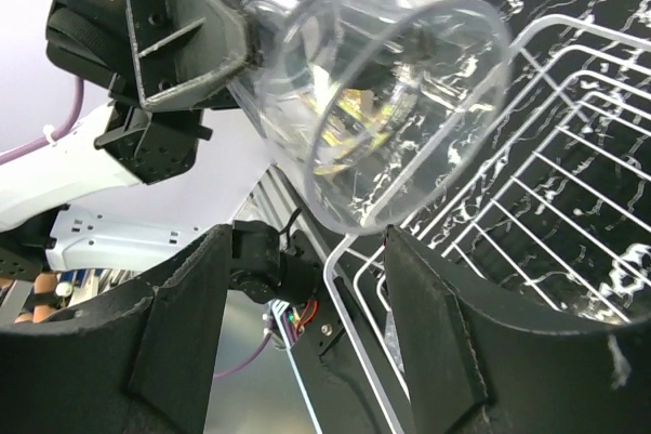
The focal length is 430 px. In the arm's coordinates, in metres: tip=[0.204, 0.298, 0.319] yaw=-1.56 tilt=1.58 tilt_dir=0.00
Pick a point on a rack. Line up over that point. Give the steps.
Rack: at (562, 171)
Spot straight below the gripper: (616, 389)
Offset right in the image ≈ 0.038 m (as if seen from straight overhead; perspective puts the point's pixel left of the landing spot)
Offset up in the image ≈ 0.178 m
Image right, in the arm's axes = (cos(yaw), sin(yaw)) = (cos(-1.56), sin(-1.56)) = (0.011, -1.000)
Image up, in the arm's axes = (-sin(yaw), cos(yaw)) = (1.000, 0.011)
Move = offset right · image right + offset up · image up = 0.038 · (0.011, -1.000) + 0.178 · (1.000, 0.011) = (0.178, -0.036) m
Goal = tip + move = (0.204, 0.298) + (0.178, -0.036) = (0.382, 0.262) m
Distance to move = √(0.178² + (-0.036)²) = 0.182 m
Lined up before moving (within 0.02 m)? 0.182 ≥ 0.02, so no
